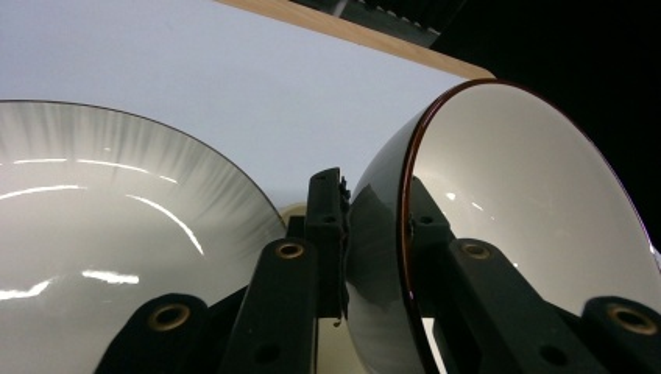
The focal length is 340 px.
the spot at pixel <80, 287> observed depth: 138 millimetres
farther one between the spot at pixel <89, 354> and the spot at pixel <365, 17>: The spot at pixel <365, 17>
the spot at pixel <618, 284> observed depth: 158 millimetres
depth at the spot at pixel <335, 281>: 79 millimetres
